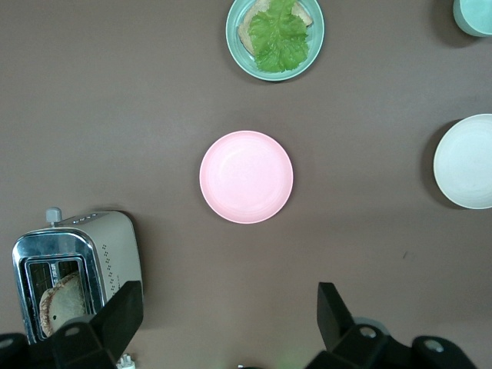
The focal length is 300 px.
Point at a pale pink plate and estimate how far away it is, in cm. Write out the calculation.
Location: (246, 177)
Edges: (199, 177), (293, 177)
Apparent span = 293 − 199 = 94 px
Real span ≈ 20.2 cm
Distance = focal length × real span ÷ apparent span = 300 × 20.2 ÷ 94 = 64.5 cm
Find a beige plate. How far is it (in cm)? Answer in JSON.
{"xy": [467, 161], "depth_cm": 61.6}
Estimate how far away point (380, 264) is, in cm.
67.7
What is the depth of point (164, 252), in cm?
69.3
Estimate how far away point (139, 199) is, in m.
0.680
